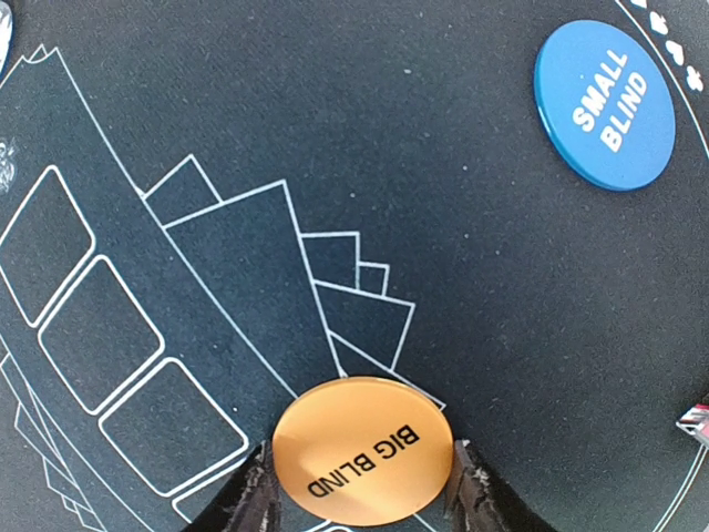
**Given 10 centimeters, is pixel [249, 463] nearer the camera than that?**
yes

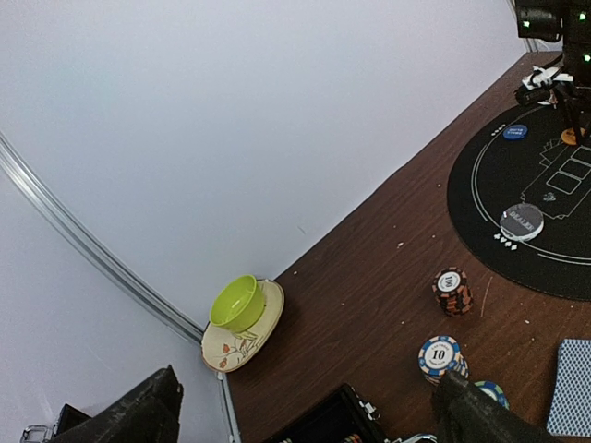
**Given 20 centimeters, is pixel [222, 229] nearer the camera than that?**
no

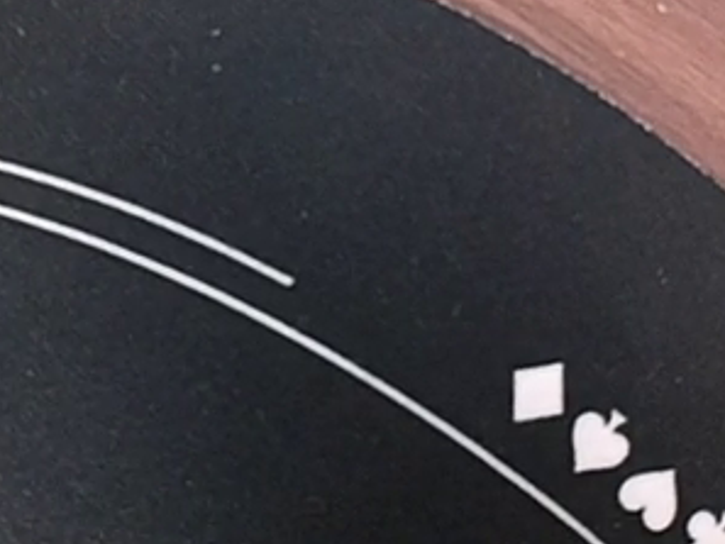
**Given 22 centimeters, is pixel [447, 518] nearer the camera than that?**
yes

